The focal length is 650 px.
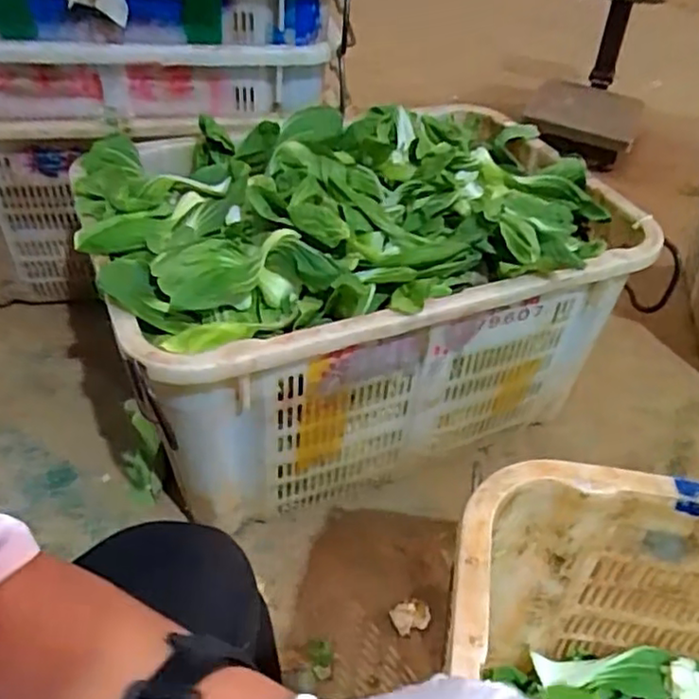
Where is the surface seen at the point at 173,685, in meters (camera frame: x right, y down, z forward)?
(-0.072, 0.137, 0.264)

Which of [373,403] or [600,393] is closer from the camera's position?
[373,403]

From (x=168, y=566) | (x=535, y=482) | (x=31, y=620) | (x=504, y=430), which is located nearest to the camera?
(x=31, y=620)

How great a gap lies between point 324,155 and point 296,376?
0.35m

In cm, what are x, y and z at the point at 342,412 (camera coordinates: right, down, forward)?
(-0.8, 7.6, 77.0)

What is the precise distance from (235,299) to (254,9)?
0.47 meters

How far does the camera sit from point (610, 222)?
0.89 metres

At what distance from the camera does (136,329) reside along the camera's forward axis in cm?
63.8

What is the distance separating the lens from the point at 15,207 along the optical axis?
104.1 centimetres

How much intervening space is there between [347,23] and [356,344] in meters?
0.56

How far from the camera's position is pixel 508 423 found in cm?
96.5

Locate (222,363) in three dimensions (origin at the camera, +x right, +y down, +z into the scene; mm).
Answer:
(-118, 14, 613)

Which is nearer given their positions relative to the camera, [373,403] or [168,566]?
[168,566]

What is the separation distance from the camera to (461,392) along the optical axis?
849 mm

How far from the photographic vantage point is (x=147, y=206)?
2.487 feet

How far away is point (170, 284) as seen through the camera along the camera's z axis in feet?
2.26

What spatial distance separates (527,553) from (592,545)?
6.0cm

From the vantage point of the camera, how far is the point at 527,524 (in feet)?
1.87

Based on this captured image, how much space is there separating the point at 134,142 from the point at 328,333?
1.588ft

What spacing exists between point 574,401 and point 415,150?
1.641 feet

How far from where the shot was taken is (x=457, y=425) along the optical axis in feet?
2.95

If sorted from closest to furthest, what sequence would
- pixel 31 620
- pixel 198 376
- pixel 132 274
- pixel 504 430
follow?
pixel 31 620
pixel 198 376
pixel 132 274
pixel 504 430

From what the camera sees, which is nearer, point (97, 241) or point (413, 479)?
point (97, 241)
